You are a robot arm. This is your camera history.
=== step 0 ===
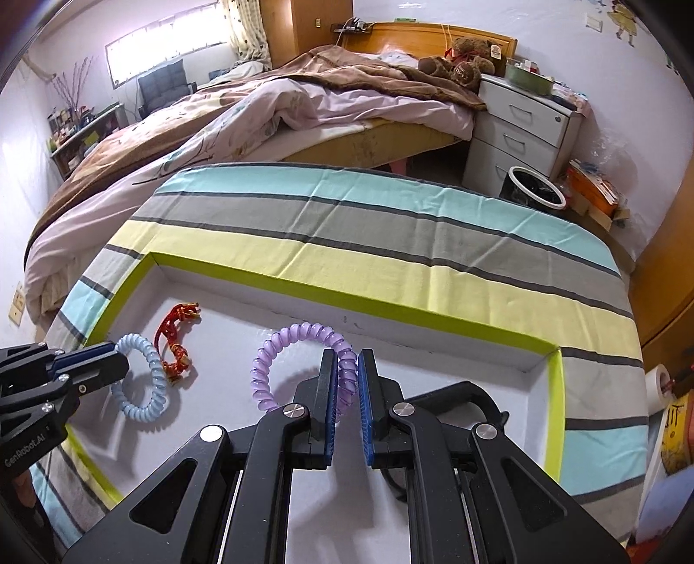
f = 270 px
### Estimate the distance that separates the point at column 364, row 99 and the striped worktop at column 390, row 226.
725 mm.

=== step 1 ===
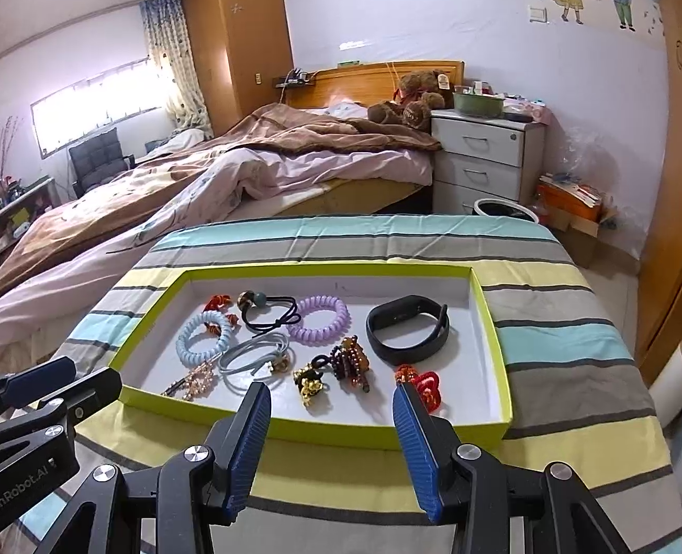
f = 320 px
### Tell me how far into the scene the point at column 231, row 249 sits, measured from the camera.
405 mm.

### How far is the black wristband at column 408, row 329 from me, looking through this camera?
248 mm.

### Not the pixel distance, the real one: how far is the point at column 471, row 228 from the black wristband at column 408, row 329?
206 mm.

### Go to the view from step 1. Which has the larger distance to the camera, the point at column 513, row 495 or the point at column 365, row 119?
The point at column 365, row 119.

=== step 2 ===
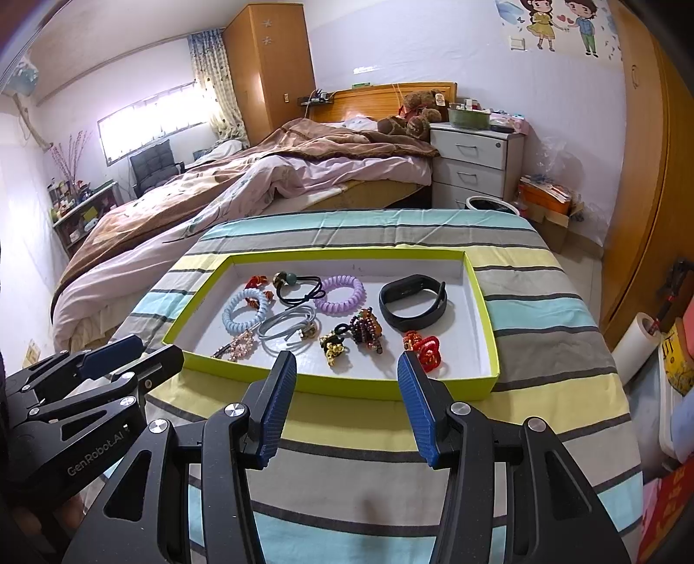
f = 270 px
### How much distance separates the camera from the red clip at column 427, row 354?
193 mm.

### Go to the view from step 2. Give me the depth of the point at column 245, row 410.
75 mm.

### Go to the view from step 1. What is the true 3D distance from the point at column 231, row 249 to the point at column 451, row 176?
1099 mm.

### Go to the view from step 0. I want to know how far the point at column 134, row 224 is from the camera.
246 mm.

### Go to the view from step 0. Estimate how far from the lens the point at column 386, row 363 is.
140 mm.

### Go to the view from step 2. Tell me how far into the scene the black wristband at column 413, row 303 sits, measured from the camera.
251 mm.

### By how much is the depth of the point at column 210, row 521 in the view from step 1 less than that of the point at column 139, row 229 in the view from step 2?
605 mm.

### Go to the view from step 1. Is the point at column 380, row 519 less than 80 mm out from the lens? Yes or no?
No.

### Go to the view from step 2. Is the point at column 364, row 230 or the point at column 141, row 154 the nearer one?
The point at column 364, row 230.

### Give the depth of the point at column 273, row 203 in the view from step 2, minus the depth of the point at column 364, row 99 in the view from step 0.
169 mm.

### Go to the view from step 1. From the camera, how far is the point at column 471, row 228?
385 mm.

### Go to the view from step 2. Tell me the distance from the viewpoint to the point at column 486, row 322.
185 mm.

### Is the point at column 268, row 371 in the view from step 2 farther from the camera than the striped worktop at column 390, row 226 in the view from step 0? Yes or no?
No.

